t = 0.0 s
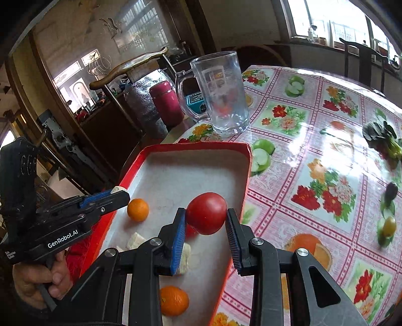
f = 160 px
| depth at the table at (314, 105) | 25.5 centimeters. |
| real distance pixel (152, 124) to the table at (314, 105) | 62.6 centimeters. |
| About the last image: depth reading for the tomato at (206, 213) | 10.8 centimeters. |
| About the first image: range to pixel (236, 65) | 20.1 centimeters. |
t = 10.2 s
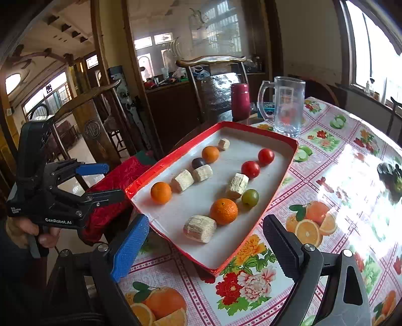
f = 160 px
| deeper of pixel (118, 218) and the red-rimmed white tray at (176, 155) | Pixel (118, 218). |
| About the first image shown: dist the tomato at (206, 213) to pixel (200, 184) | 12.3 centimeters. |
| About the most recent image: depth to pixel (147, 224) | 10.9 centimeters. |
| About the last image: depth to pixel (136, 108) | 107.4 centimeters. |
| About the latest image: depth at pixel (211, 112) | 76.9 centimeters. |
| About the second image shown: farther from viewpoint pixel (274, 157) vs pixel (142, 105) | Pixel (142, 105). |
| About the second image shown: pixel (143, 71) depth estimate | 97.7 centimeters. |
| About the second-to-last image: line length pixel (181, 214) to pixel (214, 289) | 10.2 centimeters. |
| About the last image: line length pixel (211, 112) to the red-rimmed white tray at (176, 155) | 54.5 centimeters. |
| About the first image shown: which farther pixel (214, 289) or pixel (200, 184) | Pixel (200, 184). |
